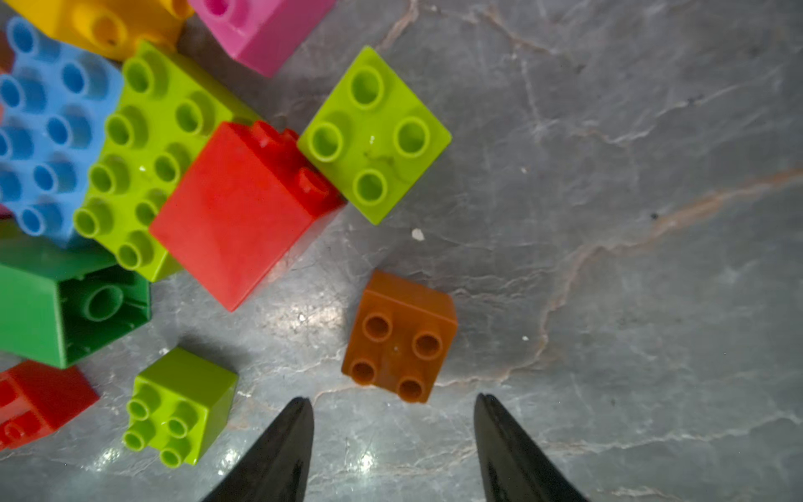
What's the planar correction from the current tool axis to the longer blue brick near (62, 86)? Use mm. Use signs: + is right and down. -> [-97, -91]
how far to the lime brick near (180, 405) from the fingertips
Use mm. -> 88
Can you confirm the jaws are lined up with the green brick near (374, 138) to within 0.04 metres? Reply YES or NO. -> NO
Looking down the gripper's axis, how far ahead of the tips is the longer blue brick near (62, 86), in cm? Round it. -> 3
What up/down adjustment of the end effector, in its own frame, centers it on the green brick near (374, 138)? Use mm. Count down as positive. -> -79
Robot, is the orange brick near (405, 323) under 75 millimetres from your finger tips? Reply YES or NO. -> YES
